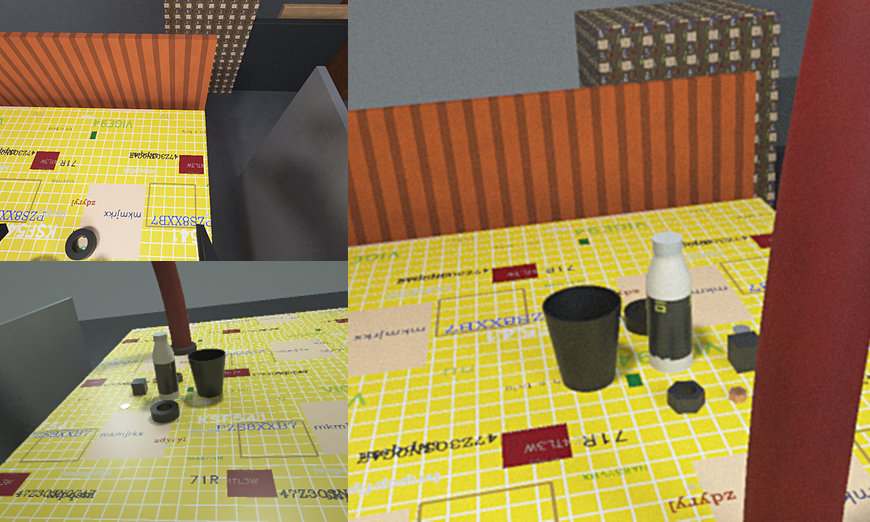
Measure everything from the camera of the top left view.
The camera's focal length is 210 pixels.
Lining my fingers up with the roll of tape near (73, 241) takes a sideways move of 17.1 centimeters to the left.
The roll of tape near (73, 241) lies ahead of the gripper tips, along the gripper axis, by 24.6 centimeters.
